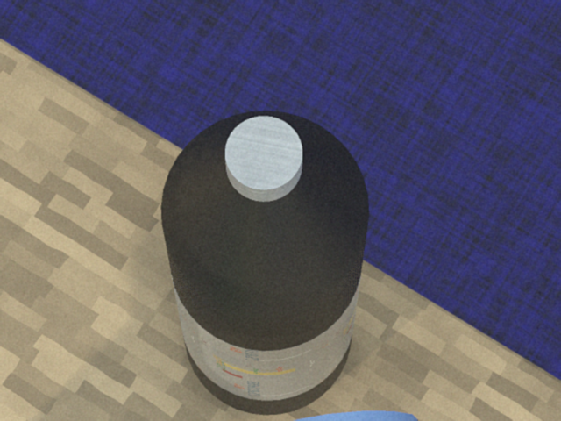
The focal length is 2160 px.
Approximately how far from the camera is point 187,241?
2.937 ft

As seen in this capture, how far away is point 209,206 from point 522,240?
1.22m

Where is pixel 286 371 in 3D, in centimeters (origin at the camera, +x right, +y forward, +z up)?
(0.3, 102.3, -7.6)

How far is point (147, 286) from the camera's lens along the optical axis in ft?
3.75

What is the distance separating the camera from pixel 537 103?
2101 mm

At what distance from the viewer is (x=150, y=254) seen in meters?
1.15

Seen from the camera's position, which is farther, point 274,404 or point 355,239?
point 274,404

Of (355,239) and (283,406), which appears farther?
(283,406)

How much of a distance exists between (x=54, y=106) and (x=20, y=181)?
0.04m

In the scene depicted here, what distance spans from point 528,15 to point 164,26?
1.173 feet

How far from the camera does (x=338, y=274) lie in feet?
2.96

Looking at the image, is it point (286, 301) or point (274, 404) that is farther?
point (274, 404)

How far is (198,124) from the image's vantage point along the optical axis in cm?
209.5

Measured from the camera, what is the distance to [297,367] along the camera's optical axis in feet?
3.35

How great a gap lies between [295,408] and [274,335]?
179 mm

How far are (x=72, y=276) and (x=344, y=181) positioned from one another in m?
0.29

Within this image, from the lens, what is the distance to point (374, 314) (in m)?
1.14

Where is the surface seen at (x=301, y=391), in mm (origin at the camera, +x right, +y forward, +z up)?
(11, 1083, -91)

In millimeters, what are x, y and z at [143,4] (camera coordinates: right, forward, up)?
(-135, 2130, 202)

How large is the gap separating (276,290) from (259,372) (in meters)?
0.14

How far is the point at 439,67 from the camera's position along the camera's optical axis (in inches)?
83.13
